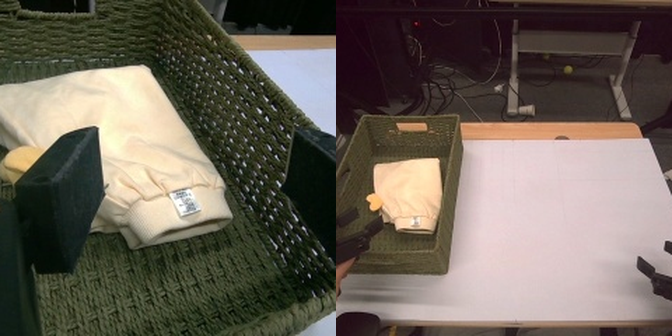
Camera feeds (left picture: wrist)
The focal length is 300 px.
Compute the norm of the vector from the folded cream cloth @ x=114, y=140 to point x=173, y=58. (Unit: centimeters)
Approx. 17.2 cm.
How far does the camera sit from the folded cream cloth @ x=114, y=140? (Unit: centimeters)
Approx. 26.7 cm.
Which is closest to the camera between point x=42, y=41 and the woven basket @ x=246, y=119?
The woven basket @ x=246, y=119.
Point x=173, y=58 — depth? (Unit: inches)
Approx. 15.1 in.
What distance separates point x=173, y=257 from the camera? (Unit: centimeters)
Approx. 24.4 cm.
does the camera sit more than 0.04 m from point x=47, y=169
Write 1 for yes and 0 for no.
1
